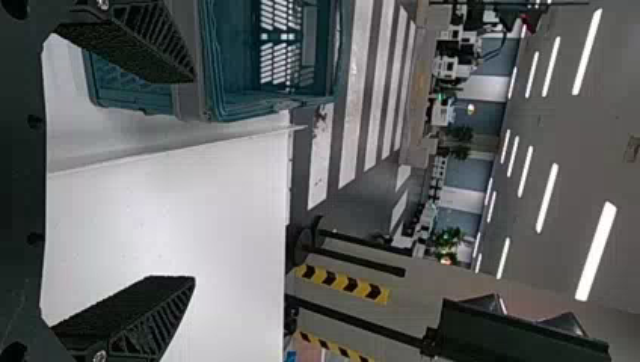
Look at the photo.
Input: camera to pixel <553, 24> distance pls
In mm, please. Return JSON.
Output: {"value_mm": 7755}
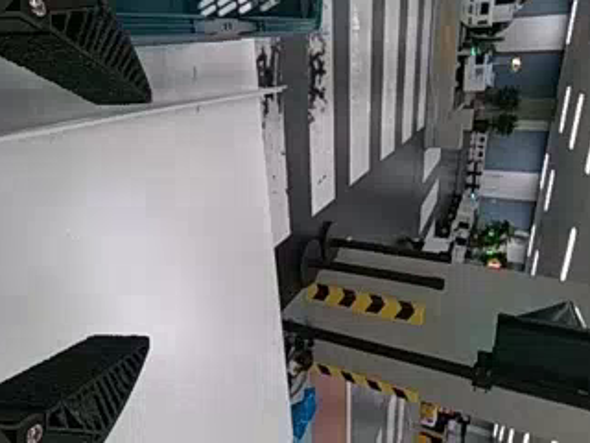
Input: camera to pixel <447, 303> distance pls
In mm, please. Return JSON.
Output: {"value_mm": 2517}
